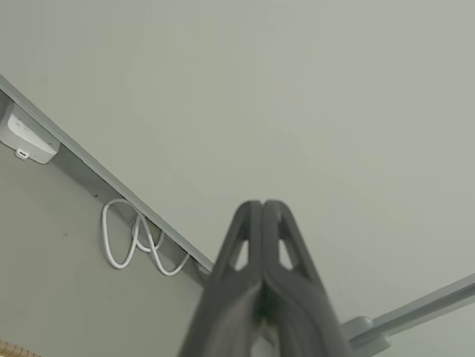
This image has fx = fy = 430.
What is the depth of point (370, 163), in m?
0.71
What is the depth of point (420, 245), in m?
0.80
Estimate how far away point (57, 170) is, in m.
0.76
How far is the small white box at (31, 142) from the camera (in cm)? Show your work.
Real size ≈ 9.8 cm
Endpoints: (3, 118), (50, 159)
Size in the image = sqrt((50 - 3)^2 + (159 - 118)^2) = 62 px
Depth = focal length * real size / size in the image = 430 * 9.8 / 62 = 68.0 cm
